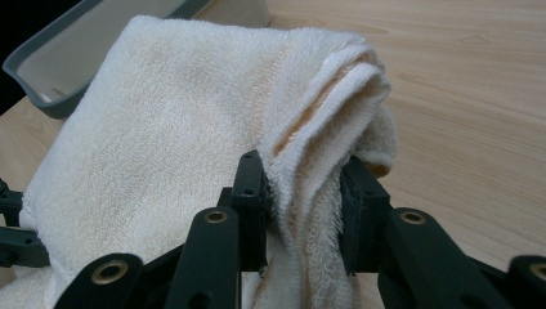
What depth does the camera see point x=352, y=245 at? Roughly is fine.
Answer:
Approximately 8cm
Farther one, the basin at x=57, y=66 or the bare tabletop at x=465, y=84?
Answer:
The basin
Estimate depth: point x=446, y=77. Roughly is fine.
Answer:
Approximately 22cm
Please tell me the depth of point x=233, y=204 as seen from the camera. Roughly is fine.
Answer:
Approximately 7cm
